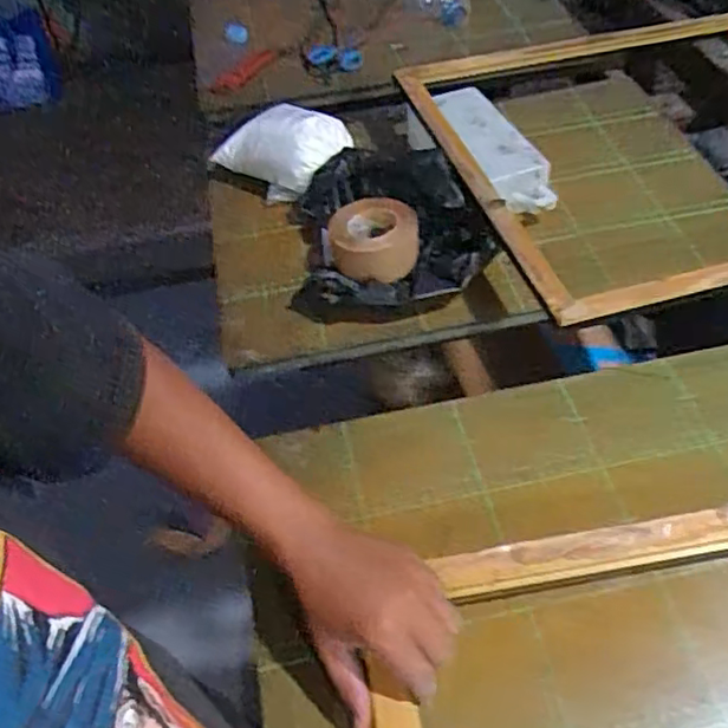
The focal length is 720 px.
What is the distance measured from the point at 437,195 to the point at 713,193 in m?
0.33

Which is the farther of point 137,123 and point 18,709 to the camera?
point 137,123

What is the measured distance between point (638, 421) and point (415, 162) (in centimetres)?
36.1

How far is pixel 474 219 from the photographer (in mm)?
735

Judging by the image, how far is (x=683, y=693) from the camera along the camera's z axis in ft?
1.57

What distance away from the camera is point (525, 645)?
50.4 cm

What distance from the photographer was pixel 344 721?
48.5 centimetres

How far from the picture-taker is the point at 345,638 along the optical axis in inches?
18.35

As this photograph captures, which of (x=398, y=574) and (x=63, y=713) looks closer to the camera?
(x=63, y=713)

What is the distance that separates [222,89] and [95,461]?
0.79m

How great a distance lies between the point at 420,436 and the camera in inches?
24.69

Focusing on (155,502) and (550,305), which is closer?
(155,502)

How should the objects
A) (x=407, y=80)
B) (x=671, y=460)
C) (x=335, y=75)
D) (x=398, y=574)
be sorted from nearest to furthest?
1. (x=398, y=574)
2. (x=671, y=460)
3. (x=407, y=80)
4. (x=335, y=75)

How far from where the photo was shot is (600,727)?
47.1 centimetres

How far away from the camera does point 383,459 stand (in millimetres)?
620

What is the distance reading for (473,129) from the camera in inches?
31.38

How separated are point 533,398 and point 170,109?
1.996 feet

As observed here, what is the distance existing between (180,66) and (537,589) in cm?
79.1

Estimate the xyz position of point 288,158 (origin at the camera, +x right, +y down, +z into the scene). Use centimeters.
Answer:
(-8.6, -23.5, 82.4)

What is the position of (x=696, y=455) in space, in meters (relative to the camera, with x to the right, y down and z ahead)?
(0.275, 0.076, 0.593)

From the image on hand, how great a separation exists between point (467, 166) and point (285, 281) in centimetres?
22.4

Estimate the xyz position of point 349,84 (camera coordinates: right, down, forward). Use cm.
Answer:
(-2.0, -38.2, 98.2)

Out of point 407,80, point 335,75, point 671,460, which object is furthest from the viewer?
point 335,75
